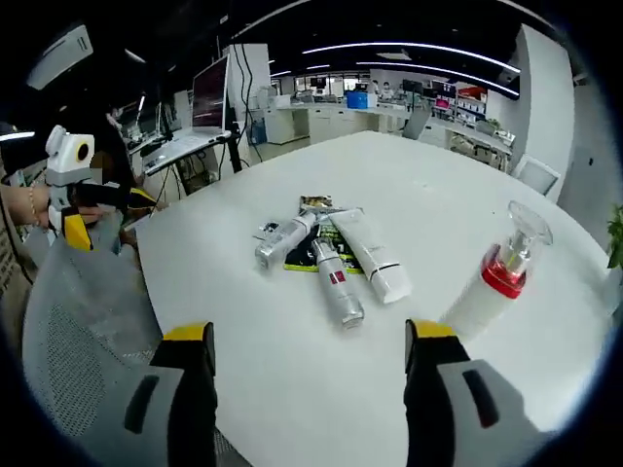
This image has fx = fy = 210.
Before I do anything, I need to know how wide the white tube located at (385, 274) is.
4.0 cm
